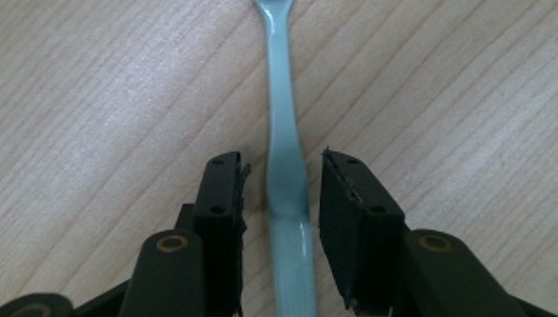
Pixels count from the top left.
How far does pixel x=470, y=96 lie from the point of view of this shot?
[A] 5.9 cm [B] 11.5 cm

B

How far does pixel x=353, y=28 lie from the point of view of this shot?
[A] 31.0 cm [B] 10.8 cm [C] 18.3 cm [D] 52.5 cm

B

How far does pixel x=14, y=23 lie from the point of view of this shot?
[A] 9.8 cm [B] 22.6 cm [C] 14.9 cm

A

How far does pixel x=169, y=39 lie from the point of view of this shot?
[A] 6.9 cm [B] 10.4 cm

B

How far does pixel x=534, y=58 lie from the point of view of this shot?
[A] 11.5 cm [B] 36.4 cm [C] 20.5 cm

A

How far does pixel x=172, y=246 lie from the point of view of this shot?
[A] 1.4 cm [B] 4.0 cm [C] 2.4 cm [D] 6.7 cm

D

